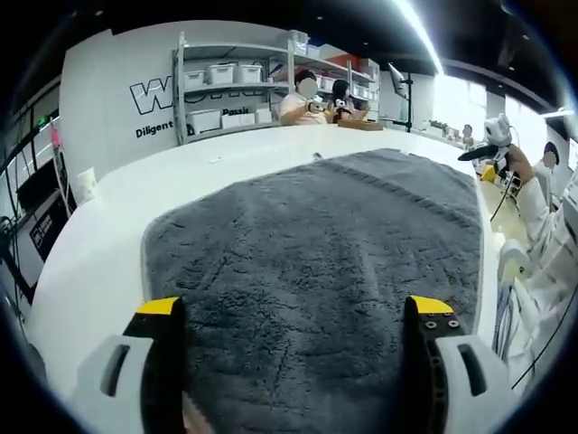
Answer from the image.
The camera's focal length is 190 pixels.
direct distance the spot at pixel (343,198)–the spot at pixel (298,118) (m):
1.510
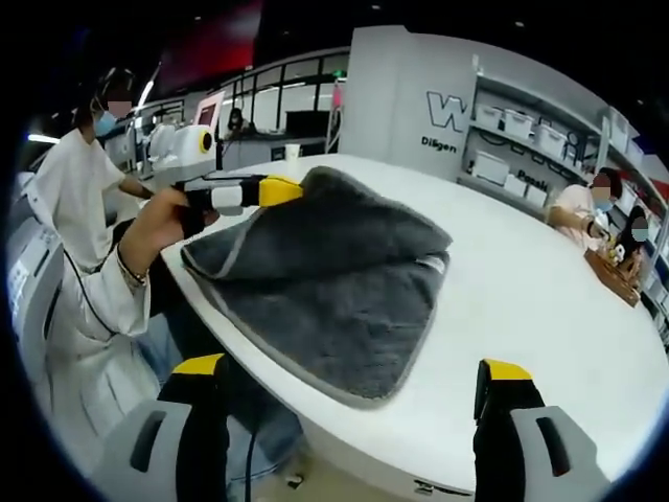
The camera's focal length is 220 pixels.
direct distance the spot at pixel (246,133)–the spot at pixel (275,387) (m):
3.440
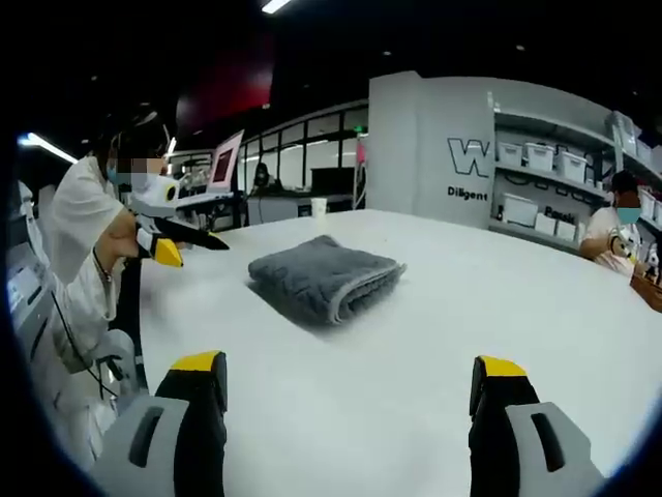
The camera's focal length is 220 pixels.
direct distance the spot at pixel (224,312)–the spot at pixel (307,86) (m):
3.948
